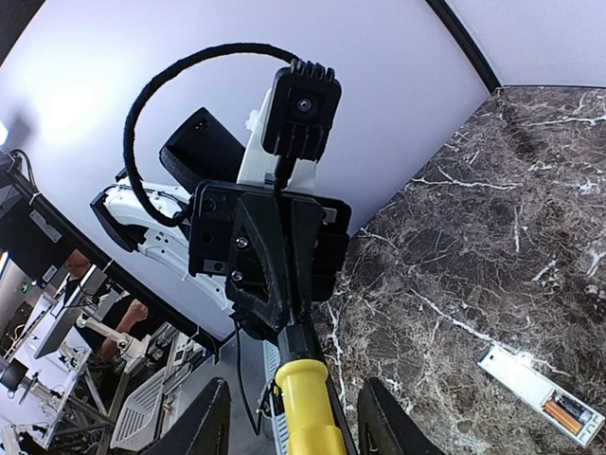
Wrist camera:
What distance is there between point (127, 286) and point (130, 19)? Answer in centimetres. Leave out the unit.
61.4
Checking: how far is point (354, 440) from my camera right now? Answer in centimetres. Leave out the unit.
34.7
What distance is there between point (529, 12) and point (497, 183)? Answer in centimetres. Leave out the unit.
36.8
